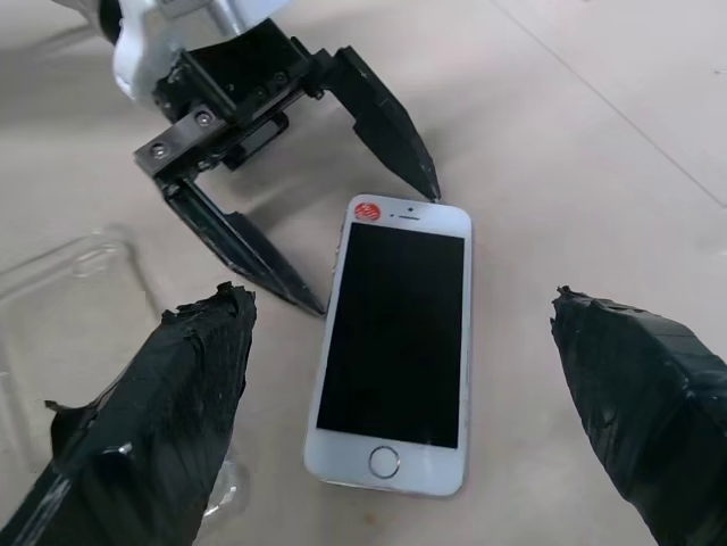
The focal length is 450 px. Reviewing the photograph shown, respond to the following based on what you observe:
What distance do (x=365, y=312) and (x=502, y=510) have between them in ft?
0.270

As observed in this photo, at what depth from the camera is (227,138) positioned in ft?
0.542

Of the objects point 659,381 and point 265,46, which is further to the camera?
point 265,46

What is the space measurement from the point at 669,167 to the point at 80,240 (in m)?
0.277

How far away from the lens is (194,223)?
16.4cm

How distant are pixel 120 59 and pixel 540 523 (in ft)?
0.679

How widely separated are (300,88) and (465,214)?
0.088 metres

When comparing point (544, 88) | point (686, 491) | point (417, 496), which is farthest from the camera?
point (544, 88)

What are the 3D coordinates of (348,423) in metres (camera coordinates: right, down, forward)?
(-0.004, 0.054, 0.157)

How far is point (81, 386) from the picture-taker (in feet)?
0.536

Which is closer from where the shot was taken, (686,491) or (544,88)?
(686,491)

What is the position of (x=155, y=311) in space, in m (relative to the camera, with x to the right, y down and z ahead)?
(-0.081, 0.016, 0.177)

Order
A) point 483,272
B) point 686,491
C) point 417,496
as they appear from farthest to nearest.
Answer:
1. point 483,272
2. point 417,496
3. point 686,491

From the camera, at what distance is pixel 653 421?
6.6cm

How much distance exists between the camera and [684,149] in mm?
224

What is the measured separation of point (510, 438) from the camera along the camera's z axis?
15.5 cm

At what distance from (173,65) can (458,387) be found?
149 mm

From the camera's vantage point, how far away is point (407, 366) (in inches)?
6.55

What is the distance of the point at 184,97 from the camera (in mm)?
156

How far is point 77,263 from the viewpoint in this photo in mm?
186

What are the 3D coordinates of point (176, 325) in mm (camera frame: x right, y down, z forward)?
(-31, 9, 76)

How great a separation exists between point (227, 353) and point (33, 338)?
0.134 metres

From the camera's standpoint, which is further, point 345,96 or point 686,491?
point 345,96
